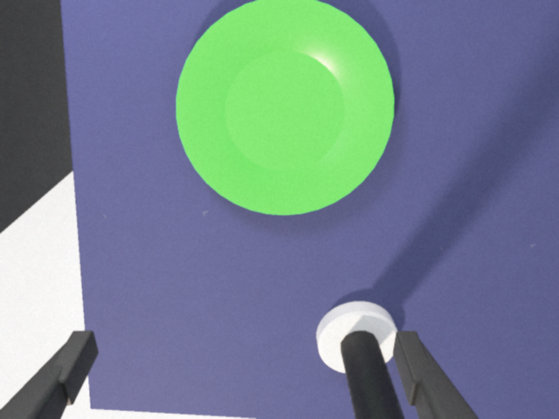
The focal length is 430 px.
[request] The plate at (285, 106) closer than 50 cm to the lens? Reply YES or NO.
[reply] YES
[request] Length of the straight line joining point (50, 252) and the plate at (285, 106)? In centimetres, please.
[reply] It's about 132 cm.
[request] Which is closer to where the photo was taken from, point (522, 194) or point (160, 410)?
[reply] I'd say point (522, 194).
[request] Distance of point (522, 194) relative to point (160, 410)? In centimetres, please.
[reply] Around 48 cm, point to point.
